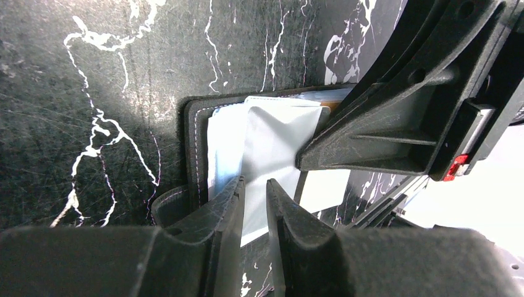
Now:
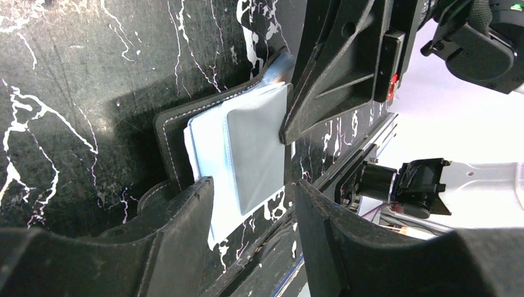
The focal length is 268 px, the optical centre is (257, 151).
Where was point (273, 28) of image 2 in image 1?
[352, 71]
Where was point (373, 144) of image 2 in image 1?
[404, 194]
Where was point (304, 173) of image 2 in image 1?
[337, 219]
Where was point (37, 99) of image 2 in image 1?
[117, 125]
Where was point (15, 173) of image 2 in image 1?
[74, 200]
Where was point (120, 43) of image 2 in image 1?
[211, 72]
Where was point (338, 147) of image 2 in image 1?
[373, 195]
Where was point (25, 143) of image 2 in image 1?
[93, 169]
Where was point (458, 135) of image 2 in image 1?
[495, 205]
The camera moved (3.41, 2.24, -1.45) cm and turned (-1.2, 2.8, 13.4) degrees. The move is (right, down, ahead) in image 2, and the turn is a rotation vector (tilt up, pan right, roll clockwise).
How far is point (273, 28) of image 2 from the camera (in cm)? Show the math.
In image 1: (352, 71)
Lens distortion: small
With the camera's turn undone = (352, 71) rotated by (1.2, -2.8, -13.4) degrees = (317, 48)
Parallax in x = 317 - 273 = 44 px
Pixels from centre = 317 - 257 = 60 px
Depth = (focal length × move right - pixels from centre × move ahead) / parallax = (268 × 3.41 - 60 × (-1.45)) / 44 = (913.88 - (-87)) / 44 = 1000.88 / 44 = 22.7 cm
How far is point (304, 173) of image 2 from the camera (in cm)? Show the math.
In image 1: (337, 219)
Lens distortion: small
With the camera's turn undone = (337, 219) rotated by (1.2, -2.8, -13.4) degrees = (335, 194)
Parallax in x = 335 - 304 = 31 px
Pixels from centre = 335 - 257 = 78 px
Depth = (focal length × move right - pixels from centre × move ahead) / parallax = (268 × 3.41 - 78 × (-1.45)) / 31 = (913.88 - (-113.1)) / 31 = 1026.98 / 31 = 33.1 cm
